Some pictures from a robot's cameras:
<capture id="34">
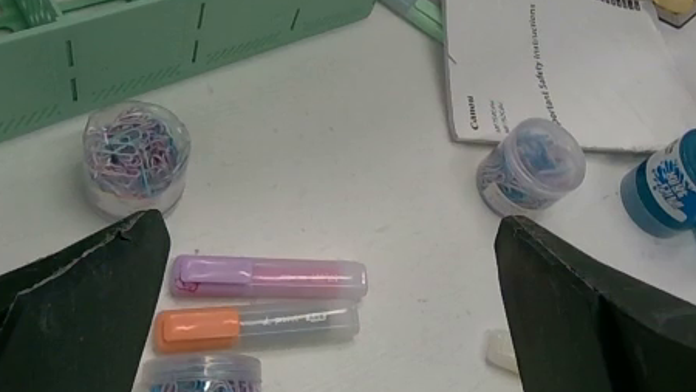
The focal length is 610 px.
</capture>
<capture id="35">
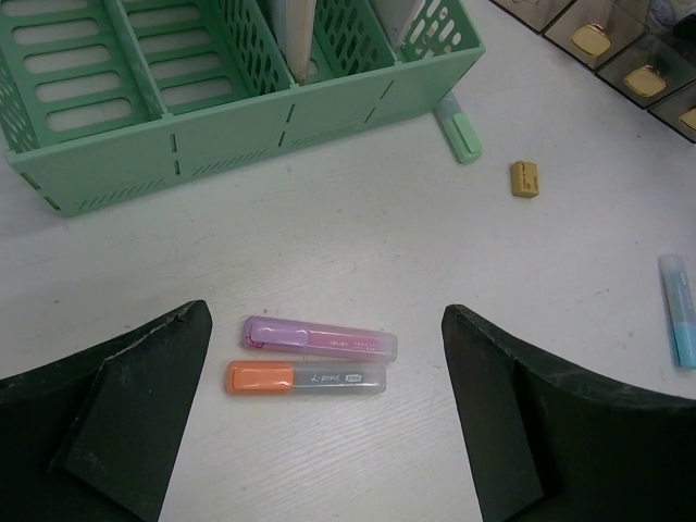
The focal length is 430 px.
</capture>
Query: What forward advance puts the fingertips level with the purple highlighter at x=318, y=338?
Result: 7.5 cm.
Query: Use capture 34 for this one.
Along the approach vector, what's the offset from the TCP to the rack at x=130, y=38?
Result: 19.2 cm.
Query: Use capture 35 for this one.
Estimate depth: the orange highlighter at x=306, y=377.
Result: 30.6 cm.
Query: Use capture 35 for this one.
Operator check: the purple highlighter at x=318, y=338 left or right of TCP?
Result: Left.
